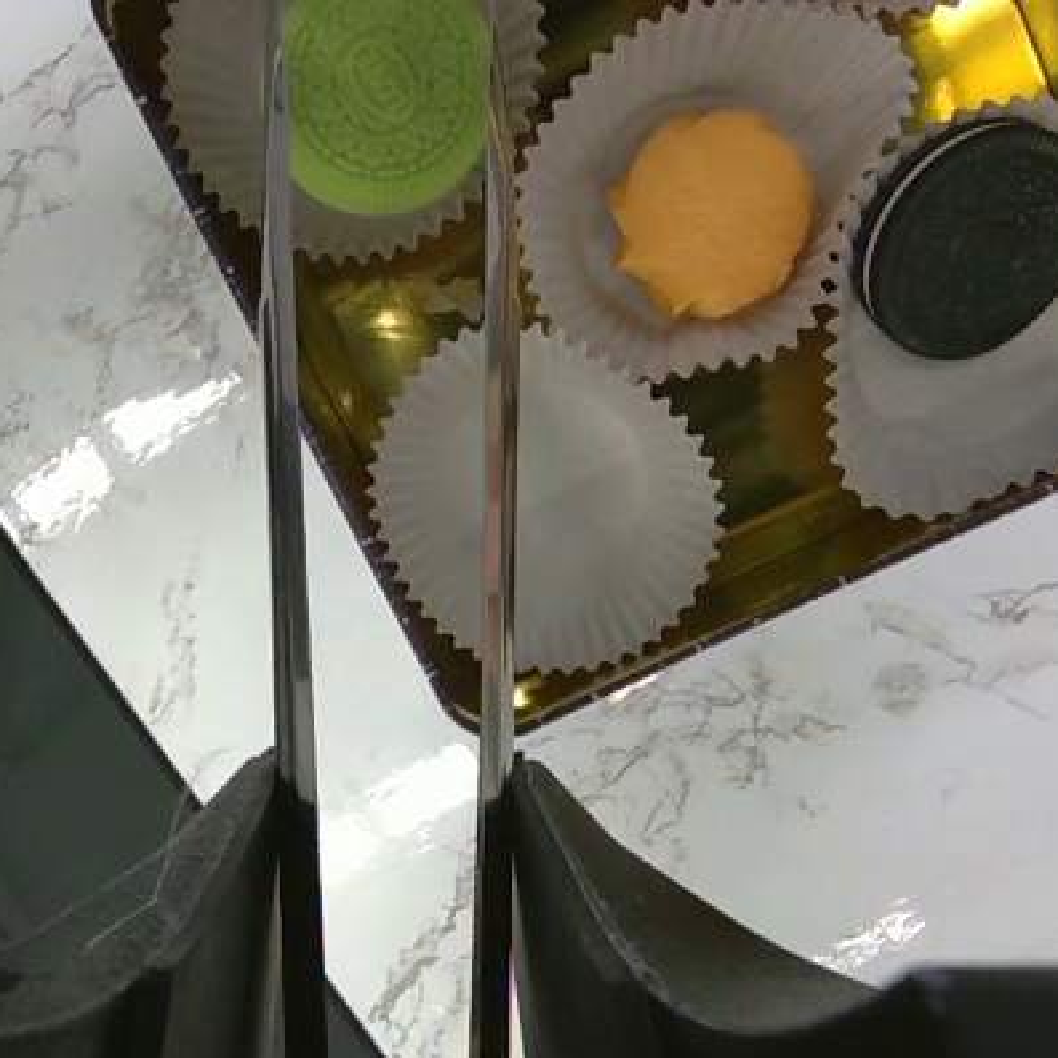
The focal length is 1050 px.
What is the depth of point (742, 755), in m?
0.263
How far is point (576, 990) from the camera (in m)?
0.087
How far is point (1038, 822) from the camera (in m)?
0.258
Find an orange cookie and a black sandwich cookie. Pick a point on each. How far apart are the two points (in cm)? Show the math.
Orange cookie: pixel (712, 206), depth ≈ 21.5 cm
Black sandwich cookie: pixel (979, 227), depth ≈ 20.4 cm
Offset in the image plane ≈ 5.0 cm
Depth offset = 21.5 − 20.4 = 1.1 cm
Total distance = √(offset in the image plane² + depth offset²) = √(5.0² + 1.1²) = 5.1 cm
